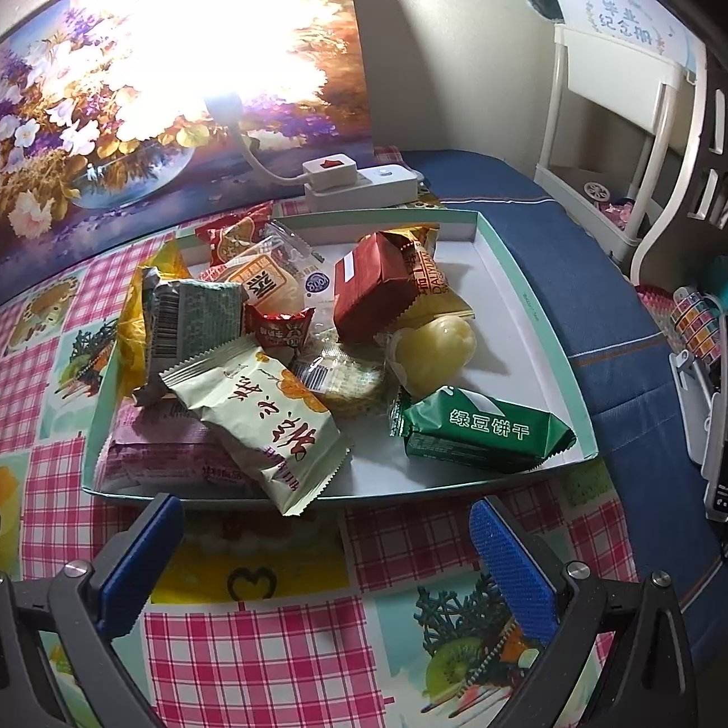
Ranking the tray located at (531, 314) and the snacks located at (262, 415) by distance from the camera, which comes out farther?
The tray is the more distant one.
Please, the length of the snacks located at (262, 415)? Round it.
9 centimeters end to end.
